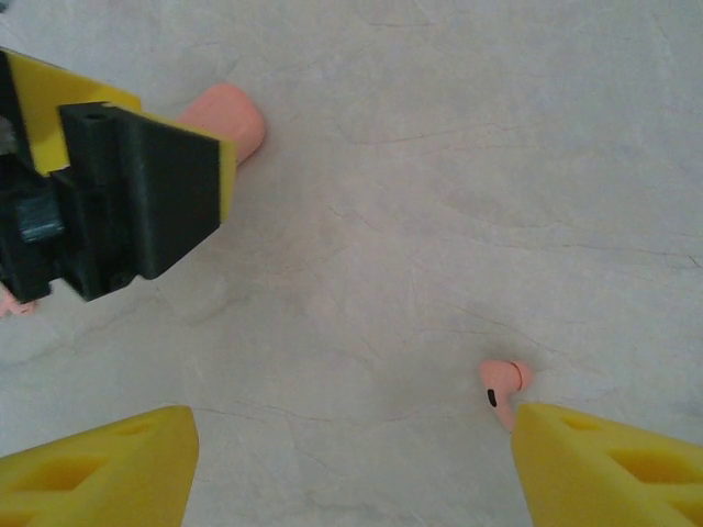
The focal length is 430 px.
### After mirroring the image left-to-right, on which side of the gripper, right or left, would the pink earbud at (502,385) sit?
left

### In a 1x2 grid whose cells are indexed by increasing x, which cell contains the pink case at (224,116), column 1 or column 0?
column 0

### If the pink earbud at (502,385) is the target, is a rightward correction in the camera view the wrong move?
no

